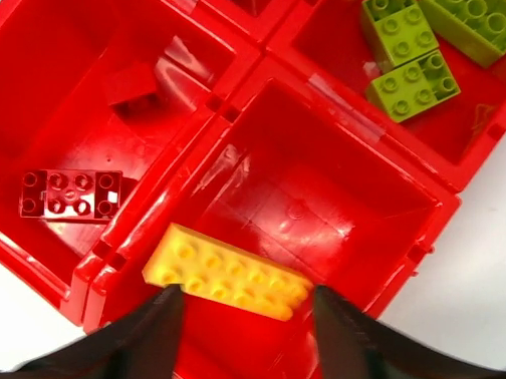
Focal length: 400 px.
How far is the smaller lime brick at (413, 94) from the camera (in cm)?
24.5
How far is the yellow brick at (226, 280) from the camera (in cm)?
20.4
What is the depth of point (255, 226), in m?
0.262
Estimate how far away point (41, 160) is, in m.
0.262
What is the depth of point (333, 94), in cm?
18.8
